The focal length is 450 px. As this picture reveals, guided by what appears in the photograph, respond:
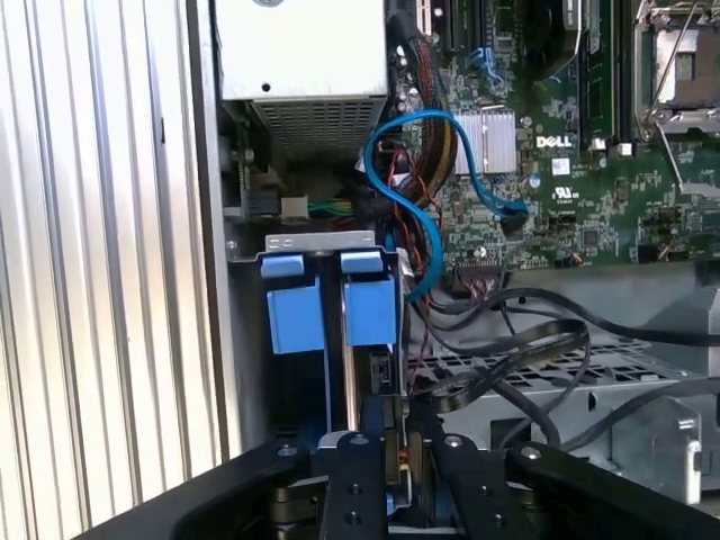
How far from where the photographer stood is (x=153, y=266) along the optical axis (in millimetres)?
326

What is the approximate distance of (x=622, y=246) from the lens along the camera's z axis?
13.23 inches

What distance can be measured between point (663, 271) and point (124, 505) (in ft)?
1.494

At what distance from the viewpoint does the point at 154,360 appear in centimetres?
33.0

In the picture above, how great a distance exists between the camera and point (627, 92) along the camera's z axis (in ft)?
1.004

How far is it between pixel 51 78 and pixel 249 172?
223 mm

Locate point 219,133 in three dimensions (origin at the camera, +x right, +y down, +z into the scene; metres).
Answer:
(-0.051, -0.053, 0.164)

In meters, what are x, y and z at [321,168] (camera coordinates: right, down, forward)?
(-0.026, -0.074, 0.306)

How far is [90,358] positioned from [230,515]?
0.296 metres

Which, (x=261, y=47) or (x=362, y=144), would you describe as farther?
(x=362, y=144)

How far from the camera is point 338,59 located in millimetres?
165

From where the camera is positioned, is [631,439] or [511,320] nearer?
[631,439]

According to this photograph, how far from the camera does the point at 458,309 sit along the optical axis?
1.059 feet

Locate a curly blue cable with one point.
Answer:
[467, 153]

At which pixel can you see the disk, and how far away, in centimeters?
(366,309), 18.2 centimeters

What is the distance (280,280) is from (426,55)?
0.503 ft

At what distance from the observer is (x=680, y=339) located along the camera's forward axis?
0.882 feet

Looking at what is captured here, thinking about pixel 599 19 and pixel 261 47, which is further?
pixel 599 19

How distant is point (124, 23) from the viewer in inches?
12.36
